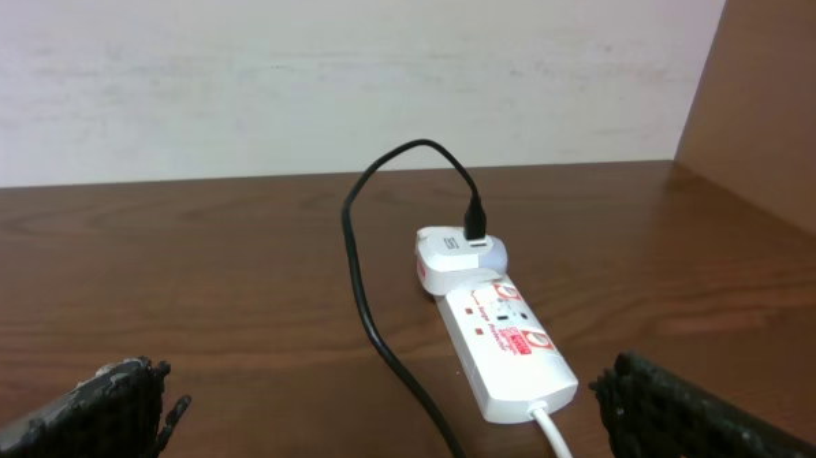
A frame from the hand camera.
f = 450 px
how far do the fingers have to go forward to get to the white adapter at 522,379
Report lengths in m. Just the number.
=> 0.141
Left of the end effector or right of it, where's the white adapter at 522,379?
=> right
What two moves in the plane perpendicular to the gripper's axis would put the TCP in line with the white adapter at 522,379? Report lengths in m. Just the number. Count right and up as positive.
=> 0.090, -0.121
